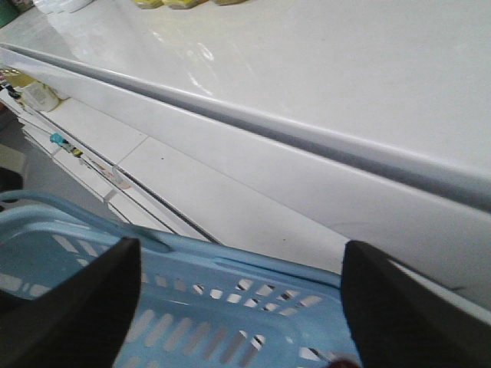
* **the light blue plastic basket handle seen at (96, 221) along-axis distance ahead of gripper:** 7.8 cm
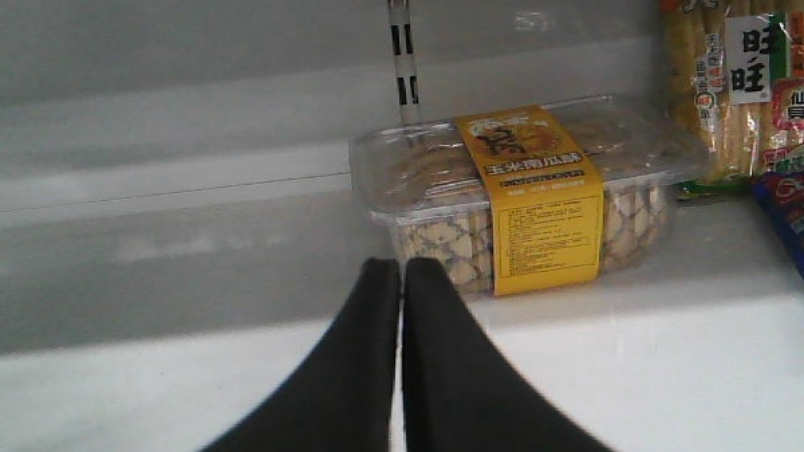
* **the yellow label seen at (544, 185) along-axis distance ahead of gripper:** 28.4 cm
